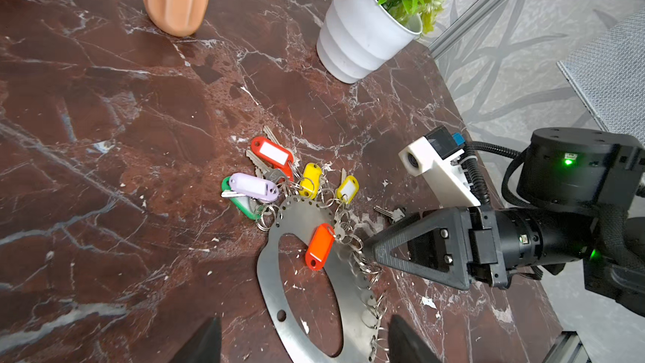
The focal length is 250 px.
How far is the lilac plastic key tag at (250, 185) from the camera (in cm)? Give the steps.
Actual span: about 4.9 cm
Endpoints: (230, 179), (278, 194)
Span in pixels = sqrt((278 - 230)^2 + (194 - 179)^2) = 50 px
Depth = focal length * actual span / span in pixels = 250 * 4.9 / 50 = 24.5 cm
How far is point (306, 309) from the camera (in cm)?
23.5
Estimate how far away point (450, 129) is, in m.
0.59
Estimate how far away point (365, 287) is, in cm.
28.2
